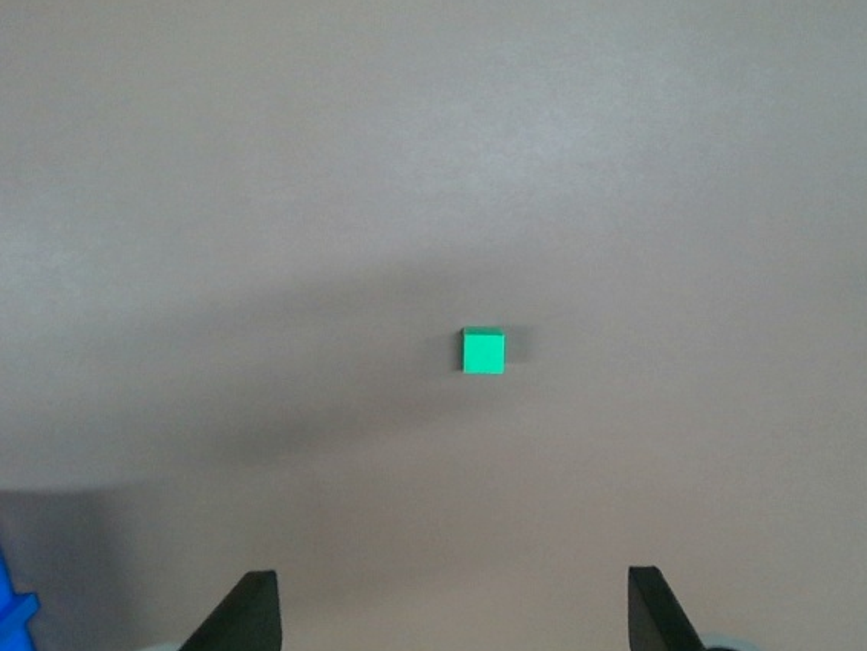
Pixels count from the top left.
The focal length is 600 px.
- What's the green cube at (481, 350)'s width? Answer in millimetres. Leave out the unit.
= 38
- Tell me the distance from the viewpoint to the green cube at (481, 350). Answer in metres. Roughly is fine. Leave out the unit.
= 0.53
